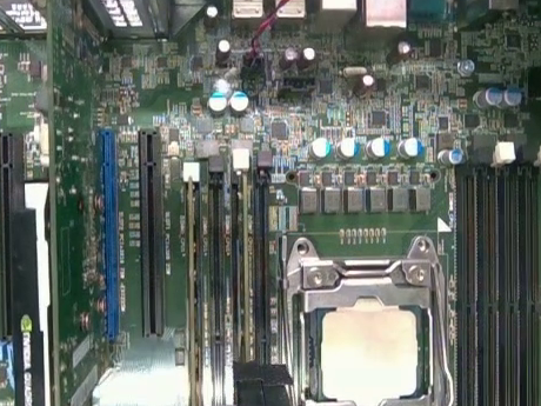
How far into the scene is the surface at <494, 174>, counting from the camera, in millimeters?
Around 220 mm.
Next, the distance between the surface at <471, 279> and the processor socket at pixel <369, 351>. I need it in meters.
Best guess: 0.058 m.
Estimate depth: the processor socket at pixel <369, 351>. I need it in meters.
0.211 m, roughly.
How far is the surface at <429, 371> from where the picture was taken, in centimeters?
Close to 21.6 cm.
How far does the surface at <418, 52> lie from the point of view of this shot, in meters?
Somewhere near 0.222 m.
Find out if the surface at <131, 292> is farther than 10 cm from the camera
yes
